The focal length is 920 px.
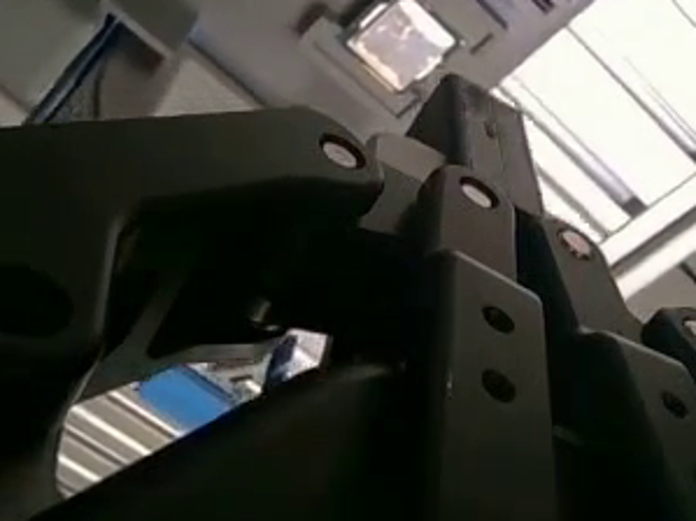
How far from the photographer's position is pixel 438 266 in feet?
0.317

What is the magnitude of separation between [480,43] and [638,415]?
28.9 cm

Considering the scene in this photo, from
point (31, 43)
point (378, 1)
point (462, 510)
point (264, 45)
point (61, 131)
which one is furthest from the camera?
point (264, 45)

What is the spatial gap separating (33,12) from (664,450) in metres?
0.197

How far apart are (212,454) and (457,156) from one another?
0.072 meters

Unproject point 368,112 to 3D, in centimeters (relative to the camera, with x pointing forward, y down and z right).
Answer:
(38.8, -6.3, 0.9)

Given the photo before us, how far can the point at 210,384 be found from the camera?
28.6 centimetres

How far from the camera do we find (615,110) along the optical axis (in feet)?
1.264

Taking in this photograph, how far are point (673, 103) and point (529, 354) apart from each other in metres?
0.326

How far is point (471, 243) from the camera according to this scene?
10.7cm

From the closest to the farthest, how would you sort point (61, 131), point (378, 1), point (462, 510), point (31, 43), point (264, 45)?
point (462, 510) < point (61, 131) < point (31, 43) < point (378, 1) < point (264, 45)

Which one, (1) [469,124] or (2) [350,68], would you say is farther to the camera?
(2) [350,68]

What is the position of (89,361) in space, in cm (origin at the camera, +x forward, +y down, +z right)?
(7.3, 0.8, -1.9)

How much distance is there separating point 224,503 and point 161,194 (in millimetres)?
33

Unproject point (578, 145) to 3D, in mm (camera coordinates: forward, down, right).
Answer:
(398, -51, 102)

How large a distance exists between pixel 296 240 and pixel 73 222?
0.031m

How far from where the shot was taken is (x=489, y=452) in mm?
75

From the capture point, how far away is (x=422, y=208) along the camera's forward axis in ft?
0.378

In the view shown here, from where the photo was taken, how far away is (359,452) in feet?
0.264

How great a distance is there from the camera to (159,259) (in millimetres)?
96

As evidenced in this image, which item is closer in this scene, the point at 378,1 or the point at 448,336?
the point at 448,336

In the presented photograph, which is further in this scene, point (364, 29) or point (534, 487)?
point (364, 29)

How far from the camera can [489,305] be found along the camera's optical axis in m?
0.093
